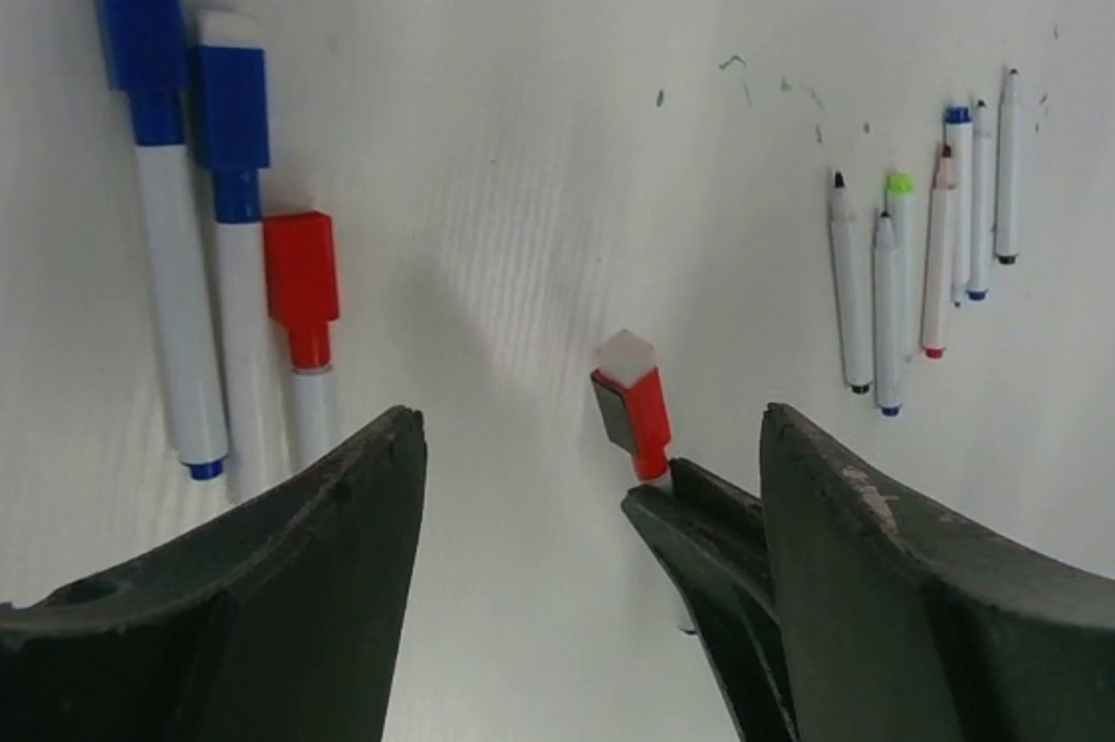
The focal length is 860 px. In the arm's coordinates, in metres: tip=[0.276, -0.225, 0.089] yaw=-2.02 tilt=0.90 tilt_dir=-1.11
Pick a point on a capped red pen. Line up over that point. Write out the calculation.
Capped red pen: pixel (300, 284)
Going straight down, the gripper lands at: (393, 336)
Offset right in the image ≈ -0.025 m
Offset up in the image ≈ 0.018 m
Image right, in the arm's axes = (cos(yaw), sin(yaw)) = (cos(-2.02), sin(-2.02)) = (-0.434, -0.901)
Image up, in the arm's axes = (-sin(yaw), cos(yaw)) = (0.901, -0.434)
Move = offset right * image right + offset up * image up = -0.025 * (-0.434, -0.901) + 0.018 * (0.901, -0.434) = (0.027, 0.015) m
Target = tip + move = (0.276, -0.225) + (0.027, 0.015) = (0.303, -0.210) m
Length of the move = sqrt(0.027^2 + 0.015^2) = 0.031 m
Lined up before the move (within 0.02 m)? 0.031 >= 0.02, so no
